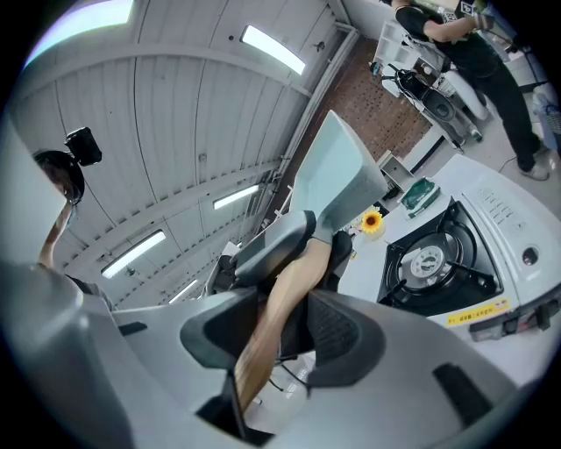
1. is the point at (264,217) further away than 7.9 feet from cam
Yes
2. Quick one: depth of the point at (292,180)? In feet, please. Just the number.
12.8
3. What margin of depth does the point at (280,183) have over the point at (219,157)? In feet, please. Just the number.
7.0
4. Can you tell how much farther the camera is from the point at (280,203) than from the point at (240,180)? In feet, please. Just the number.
6.1
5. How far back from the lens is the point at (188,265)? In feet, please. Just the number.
11.4
